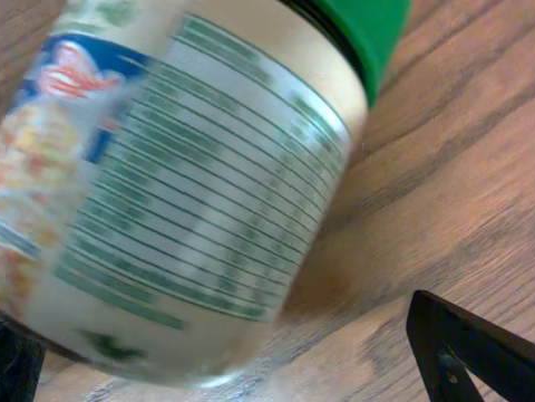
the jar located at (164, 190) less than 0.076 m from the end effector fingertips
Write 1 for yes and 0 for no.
1
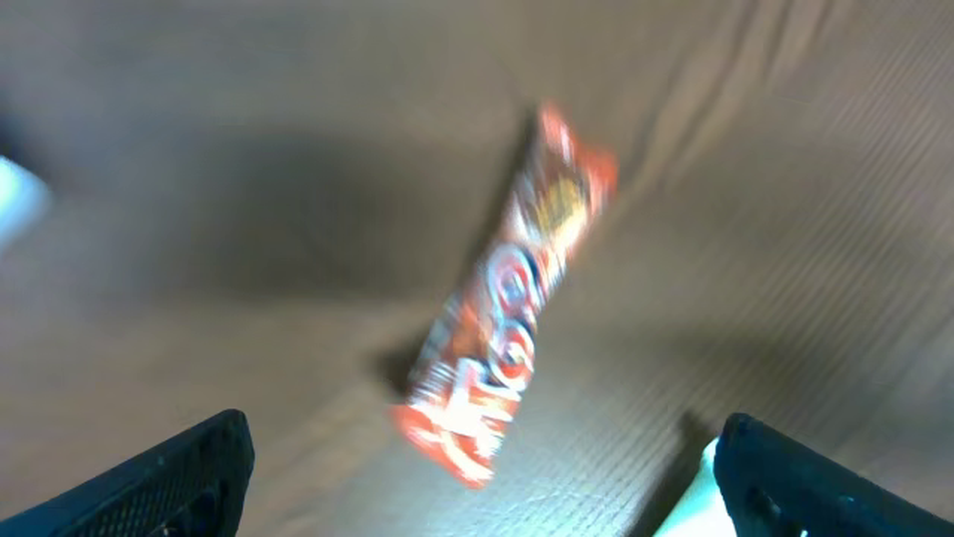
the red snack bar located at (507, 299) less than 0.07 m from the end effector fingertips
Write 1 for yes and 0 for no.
0
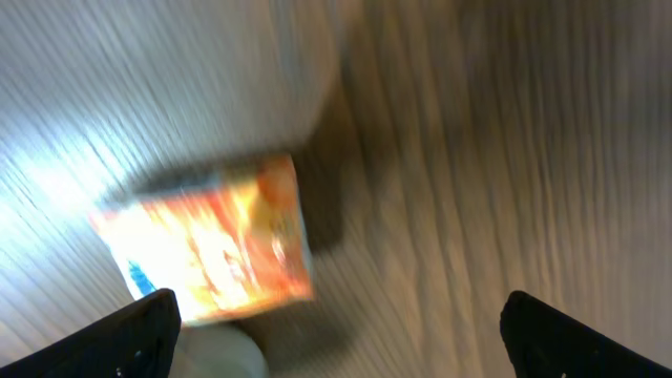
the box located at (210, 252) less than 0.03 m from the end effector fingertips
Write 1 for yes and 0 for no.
0
